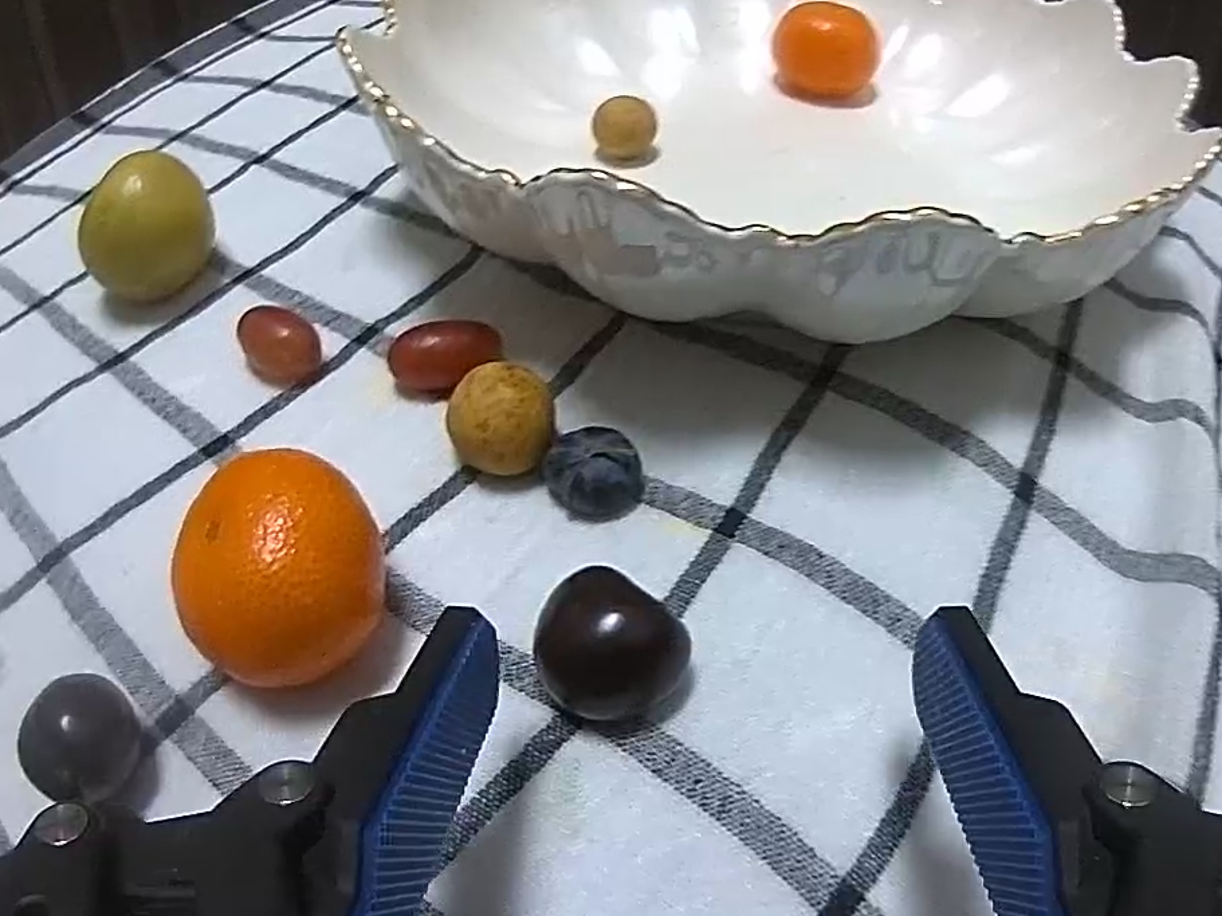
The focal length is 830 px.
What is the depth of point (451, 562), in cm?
17.2
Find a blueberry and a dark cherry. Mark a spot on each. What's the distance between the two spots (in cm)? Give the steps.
Blueberry: pixel (593, 468), depth ~ 17.8 cm
Dark cherry: pixel (615, 649), depth ~ 13.8 cm
Offset in the image plane ~ 2.9 cm
Depth offset = 17.8 - 13.8 = 4.0 cm
Straight-line distance = sqrt(offset in the image plane**2 + depth offset**2) = sqrt(2.9**2 + 4.0**2) = 4.9 cm
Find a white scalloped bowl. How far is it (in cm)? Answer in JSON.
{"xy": [1010, 160], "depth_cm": 29.0}
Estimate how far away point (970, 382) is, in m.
0.21
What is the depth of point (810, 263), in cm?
16.2
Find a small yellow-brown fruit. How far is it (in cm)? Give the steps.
Location: (503, 401)
Opposite edges: (499, 361), (499, 475)
Span in the image = 475 - 361 = 114 px
Real span ~ 2.5 cm
Distance = focal length * real span / span in the image = 830 * 2.5 / 114 = 18.2 cm
